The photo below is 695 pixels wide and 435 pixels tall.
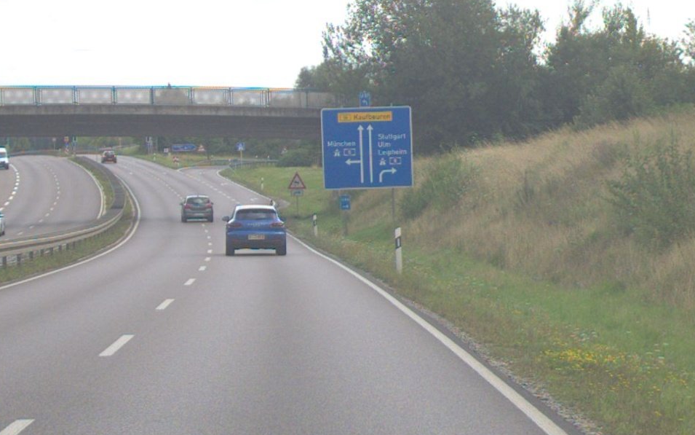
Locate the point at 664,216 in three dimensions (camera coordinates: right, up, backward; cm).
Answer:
(636, 3, -5013)

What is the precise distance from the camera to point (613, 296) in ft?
132

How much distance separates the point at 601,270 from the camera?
48.6m

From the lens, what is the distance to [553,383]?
71.8ft

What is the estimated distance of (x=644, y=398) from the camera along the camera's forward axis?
1964 centimetres

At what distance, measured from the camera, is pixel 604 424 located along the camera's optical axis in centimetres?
1797

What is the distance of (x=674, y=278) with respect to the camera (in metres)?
38.9

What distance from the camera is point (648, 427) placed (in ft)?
56.5

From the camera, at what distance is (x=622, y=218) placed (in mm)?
54870

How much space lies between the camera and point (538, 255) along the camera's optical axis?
190ft

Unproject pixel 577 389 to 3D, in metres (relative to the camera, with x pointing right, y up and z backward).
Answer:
(1.95, -1.45, -21.08)

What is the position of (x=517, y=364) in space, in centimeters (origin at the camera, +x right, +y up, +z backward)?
(167, -144, -2451)
